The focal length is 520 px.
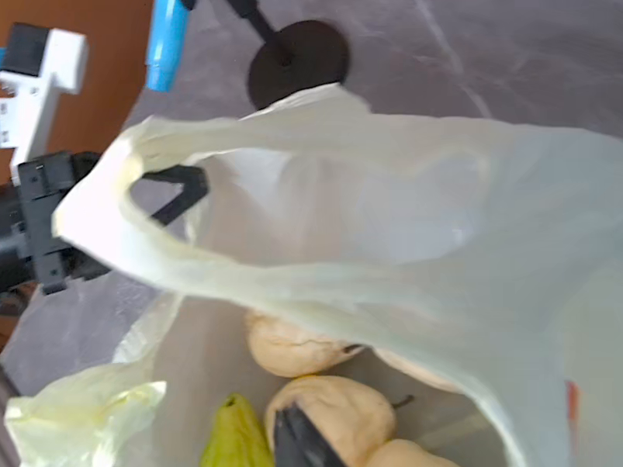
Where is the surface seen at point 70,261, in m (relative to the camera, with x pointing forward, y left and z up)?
(0.262, 0.126, -0.016)

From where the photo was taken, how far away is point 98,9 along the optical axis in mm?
633

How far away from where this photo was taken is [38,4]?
0.561 m

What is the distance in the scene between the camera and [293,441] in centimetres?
9.5

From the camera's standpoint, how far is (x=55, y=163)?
247 millimetres

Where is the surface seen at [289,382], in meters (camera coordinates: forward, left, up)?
(0.414, 0.021, -0.098)

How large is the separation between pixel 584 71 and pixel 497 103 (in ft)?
0.193

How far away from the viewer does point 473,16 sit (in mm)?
540

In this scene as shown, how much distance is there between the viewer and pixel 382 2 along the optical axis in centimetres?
58.8

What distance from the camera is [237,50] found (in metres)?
0.655

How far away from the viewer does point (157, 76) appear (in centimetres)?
45.0

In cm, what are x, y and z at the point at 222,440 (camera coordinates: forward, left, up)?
(37.7, 6.3, -12.9)

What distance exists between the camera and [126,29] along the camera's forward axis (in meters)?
0.680
